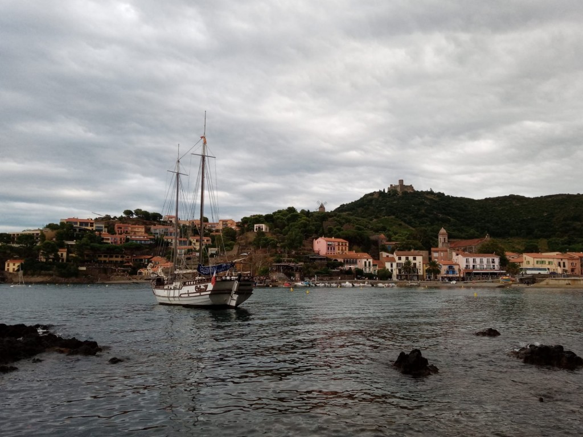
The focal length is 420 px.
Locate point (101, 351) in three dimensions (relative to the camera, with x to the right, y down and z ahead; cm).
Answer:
(-1048, 734, 2306)

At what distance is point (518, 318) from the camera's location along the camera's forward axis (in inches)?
1537

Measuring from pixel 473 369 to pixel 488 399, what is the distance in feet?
15.0

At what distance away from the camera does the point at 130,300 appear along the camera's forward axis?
7050 centimetres

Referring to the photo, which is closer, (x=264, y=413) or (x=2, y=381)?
(x=264, y=413)

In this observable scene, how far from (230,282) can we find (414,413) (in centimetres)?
3601

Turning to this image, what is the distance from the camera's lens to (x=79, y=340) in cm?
2559

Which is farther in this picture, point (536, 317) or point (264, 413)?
point (536, 317)

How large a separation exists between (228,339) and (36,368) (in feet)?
36.3

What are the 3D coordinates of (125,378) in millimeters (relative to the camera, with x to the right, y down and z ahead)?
(-6792, 6559, 17094)

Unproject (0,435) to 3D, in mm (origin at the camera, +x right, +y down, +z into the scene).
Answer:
(-7936, 5903, 11383)

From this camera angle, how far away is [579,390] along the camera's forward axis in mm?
15422

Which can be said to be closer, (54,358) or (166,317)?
(54,358)

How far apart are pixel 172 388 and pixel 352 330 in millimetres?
18134

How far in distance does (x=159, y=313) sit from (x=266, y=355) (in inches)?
1088

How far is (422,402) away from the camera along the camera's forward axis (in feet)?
46.0

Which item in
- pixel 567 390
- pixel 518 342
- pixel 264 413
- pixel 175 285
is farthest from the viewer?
pixel 175 285

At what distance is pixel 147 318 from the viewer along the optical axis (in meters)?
40.6

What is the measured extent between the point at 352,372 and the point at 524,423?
288 inches

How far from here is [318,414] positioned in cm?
1290

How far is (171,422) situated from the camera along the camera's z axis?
12.3 meters

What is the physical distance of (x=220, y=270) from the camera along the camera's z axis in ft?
152

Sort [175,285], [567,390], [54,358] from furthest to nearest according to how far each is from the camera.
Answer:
[175,285] → [54,358] → [567,390]
